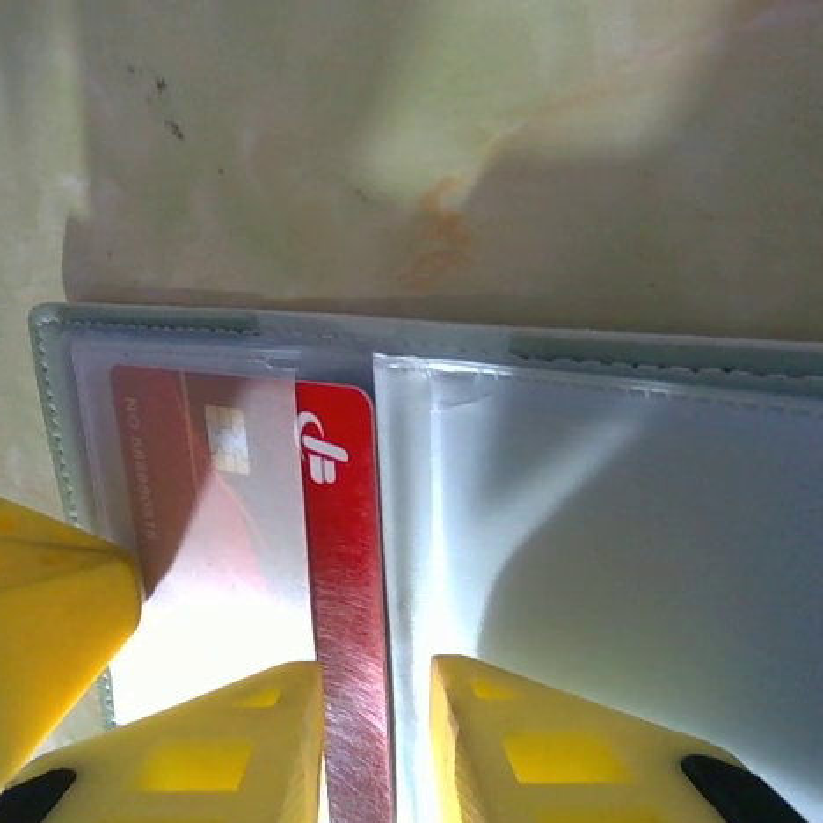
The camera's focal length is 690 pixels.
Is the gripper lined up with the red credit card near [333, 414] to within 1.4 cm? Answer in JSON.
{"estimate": false}
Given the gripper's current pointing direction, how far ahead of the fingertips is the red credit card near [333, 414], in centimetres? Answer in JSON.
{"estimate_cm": 1.8}
